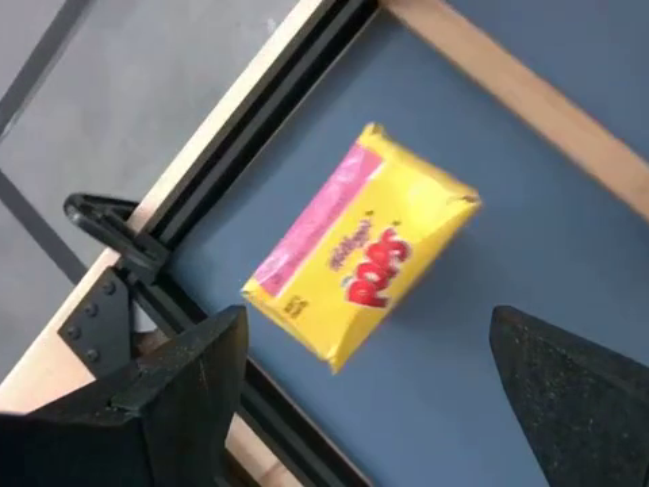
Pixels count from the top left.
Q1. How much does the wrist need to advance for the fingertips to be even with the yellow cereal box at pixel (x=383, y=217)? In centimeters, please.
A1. 2.5 centimeters

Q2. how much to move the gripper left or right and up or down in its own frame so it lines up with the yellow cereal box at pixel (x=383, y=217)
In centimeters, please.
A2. 0.5 centimeters to the right, 2.1 centimeters up

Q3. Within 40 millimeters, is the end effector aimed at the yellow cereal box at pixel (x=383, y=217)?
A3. yes

